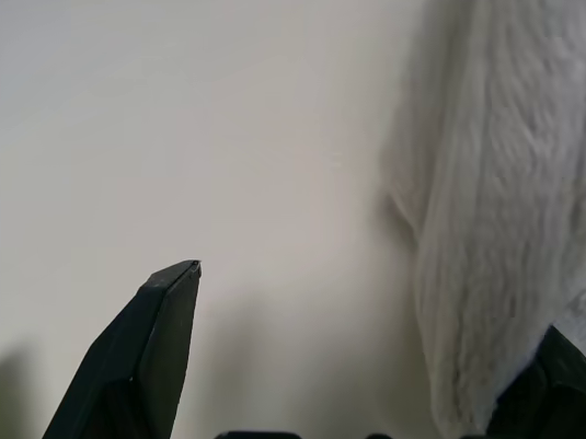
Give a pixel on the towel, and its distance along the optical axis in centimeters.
[513, 208], 10.1 cm
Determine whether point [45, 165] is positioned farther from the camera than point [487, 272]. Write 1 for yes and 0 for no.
1
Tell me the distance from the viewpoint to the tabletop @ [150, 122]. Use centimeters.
26.6 cm
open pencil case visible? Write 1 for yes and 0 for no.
0
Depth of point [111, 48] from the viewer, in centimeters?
34.3 cm
